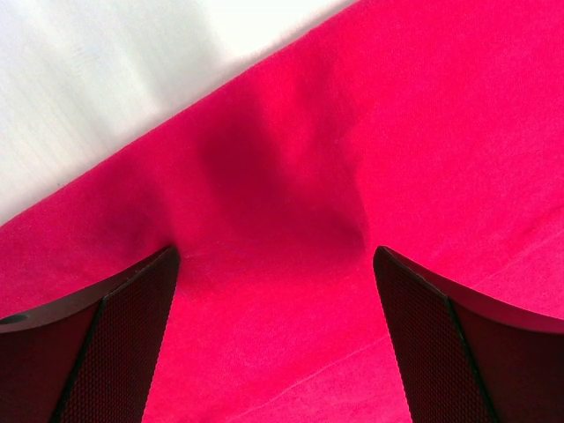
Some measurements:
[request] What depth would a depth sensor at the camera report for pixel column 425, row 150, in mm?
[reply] 144 mm
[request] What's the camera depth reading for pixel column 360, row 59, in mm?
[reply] 126 mm
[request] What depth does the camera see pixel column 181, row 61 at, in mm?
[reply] 122 mm
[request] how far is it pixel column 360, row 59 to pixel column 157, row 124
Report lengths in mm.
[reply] 79 mm
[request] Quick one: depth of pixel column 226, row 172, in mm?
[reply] 135 mm
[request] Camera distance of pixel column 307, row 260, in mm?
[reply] 158 mm
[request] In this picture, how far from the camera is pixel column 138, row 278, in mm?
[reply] 107 mm
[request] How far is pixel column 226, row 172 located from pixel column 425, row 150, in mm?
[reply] 82 mm
